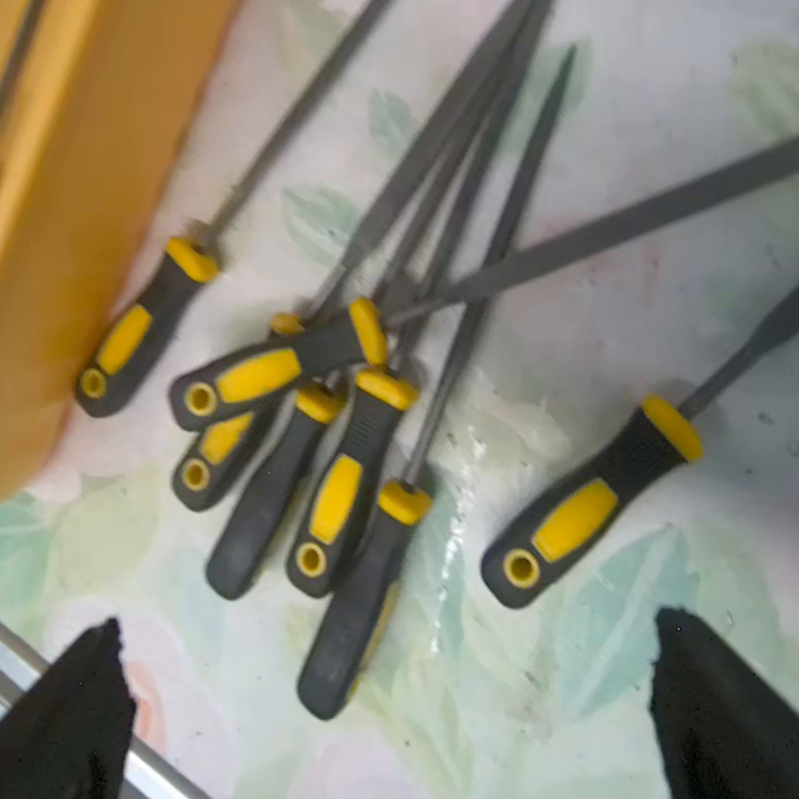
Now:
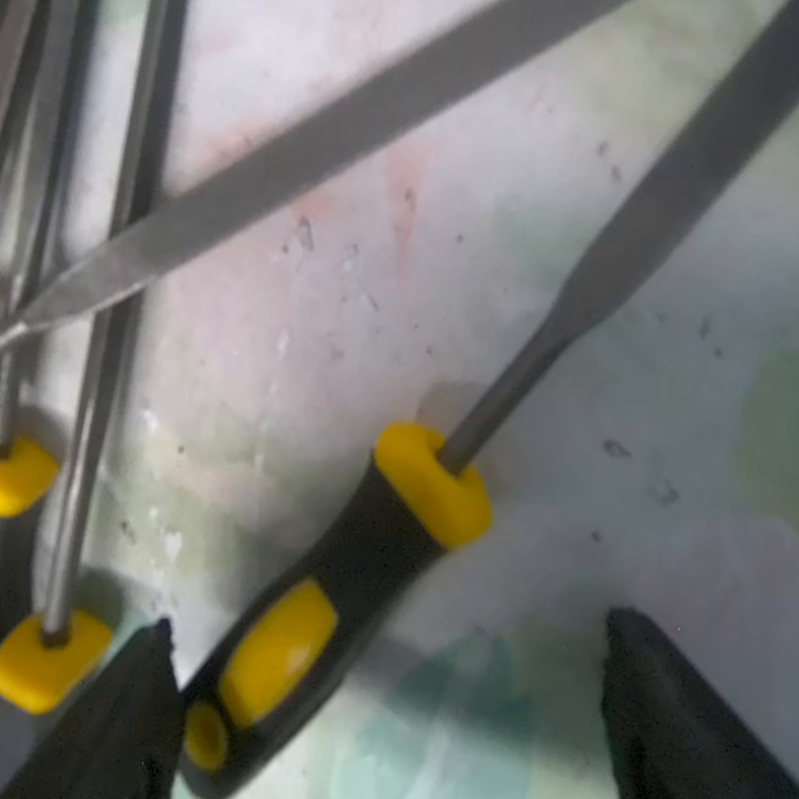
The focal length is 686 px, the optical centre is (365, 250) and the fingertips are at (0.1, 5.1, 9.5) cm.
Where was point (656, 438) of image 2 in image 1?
[790, 414]
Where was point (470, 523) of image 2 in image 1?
[695, 450]
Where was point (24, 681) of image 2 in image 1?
[397, 507]
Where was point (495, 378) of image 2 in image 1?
[713, 372]
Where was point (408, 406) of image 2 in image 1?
[641, 380]
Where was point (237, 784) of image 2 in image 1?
[532, 599]
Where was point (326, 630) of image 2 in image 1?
[610, 505]
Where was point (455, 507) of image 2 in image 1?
[690, 440]
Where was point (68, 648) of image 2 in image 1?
[417, 497]
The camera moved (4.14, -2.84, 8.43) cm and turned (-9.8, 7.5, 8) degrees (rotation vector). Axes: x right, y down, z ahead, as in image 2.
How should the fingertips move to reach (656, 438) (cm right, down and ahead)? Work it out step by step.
In image 1: (790, 414)
Lens distortion: small
Corrected for the turn = (790, 414) rotated by (9.8, -7.5, -8) degrees = (677, 238)
Parallax in y = 238 - 438 = -200 px
Pixels from centre = 238 - 250 = -12 px
Depth = (focal length * move down - pixels from centre * move ahead) / parallax = (686 * (-2.84) - (-12) * 8.43) / (-200) = (-1948.24 - (-101.16)) / (-200) = -1847.08 / (-200) = 9.2 cm
Right of the camera = (x - centre x) * depth / focal length = (656 - 365) * 9.2 / 686 = 3.9 cm
Down from the camera = (y - centre y) * depth / focal length = (438 - 250) * 9.2 / 686 = 2.5 cm
Offset = (right, down, depth) - fingertips = (3.9, 2.5, 9.2) - (0.1, 5.1, 9.5) = (3.8, -2.6, -0.3) cm
Between the fingers? no
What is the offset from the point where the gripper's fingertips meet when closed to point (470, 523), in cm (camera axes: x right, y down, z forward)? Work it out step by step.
In image 1: (695, 450)
Lens distortion: small
Corrected for the turn = (695, 450) rotated by (9.8, -7.5, -8) degrees = (598, 283)
Parallax in y = 283 - 523 = -240 px
Pixels from centre = 283 - 250 = 33 px
Depth = (focal length * move down - pixels from centre * move ahead) / parallax = (686 * (-2.84) - 33 * 8.43) / (-240) = (-1948.24 - 278.19) / (-240) = -2226.43 / (-240) = 9.3 cm
Right of the camera ≈ 1.4 cm
Down from the camera ≈ 3.4 cm
Offset = (right, down, depth) - fingertips = (1.4, 3.4, 9.3) - (0.1, 5.1, 9.5) = (1.3, -1.7, -0.2) cm
Between the fingers? maybe
